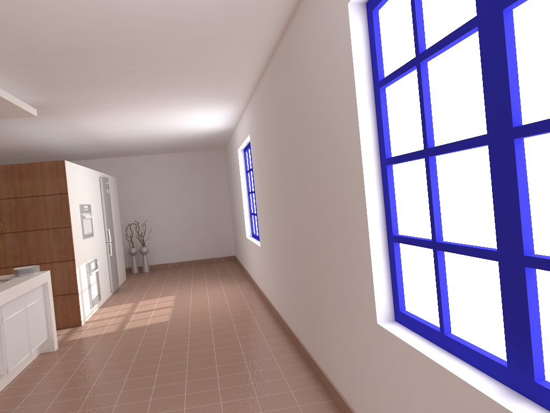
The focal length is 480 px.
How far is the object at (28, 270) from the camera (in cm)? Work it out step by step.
Opposite edges: (13, 271), (39, 268)
Physical size ≈ 25.5 cm
Size in pixels = √((39 − 13)² + (271 − 268)²) = 26 px
Depth = focal length × physical size / size in pixels = 480 × 25.5 / 26 = 470.8 cm
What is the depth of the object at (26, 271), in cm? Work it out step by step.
Opposite edges: (13, 272), (39, 268)
Physical size ≈ 25.8 cm
Size in pixels = √((39 − 13)² + (272 − 268)²) = 26 px
Depth = focal length × physical size / size in pixels = 480 × 25.8 / 26 = 476.3 cm
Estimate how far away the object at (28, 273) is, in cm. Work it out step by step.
Opposite edges: (13, 272), (40, 272)
Physical size ≈ 25.4 cm
Size in pixels = 40 − 13 = 27 px
Depth = focal length × physical size / size in pixels = 480 × 25.4 / 27 = 451.6 cm
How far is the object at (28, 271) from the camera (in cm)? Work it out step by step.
Opposite edges: (13, 272), (39, 269)
Physical size ≈ 25.5 cm
Size in pixels = √((39 − 13)² + (272 − 269)²) = 26 px
Depth = focal length × physical size / size in pixels = 480 × 25.5 / 26 = 470.8 cm
